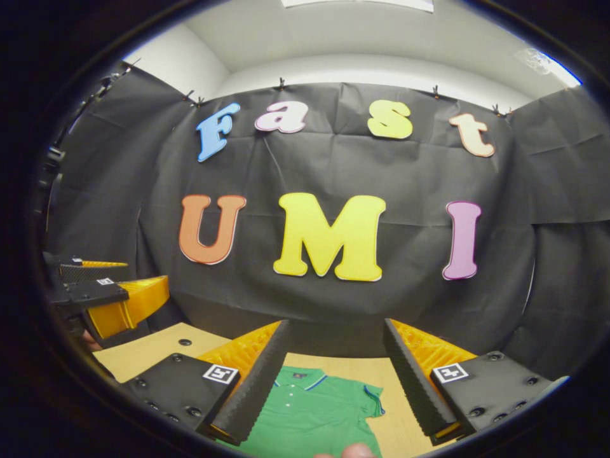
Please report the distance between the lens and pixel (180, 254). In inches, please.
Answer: 28.1 in
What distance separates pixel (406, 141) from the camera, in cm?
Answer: 69.4 cm
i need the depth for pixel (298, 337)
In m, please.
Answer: 0.616 m
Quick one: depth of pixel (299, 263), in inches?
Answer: 25.7 in
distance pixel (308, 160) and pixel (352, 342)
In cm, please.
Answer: 76.2 cm
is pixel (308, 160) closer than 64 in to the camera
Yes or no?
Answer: Yes
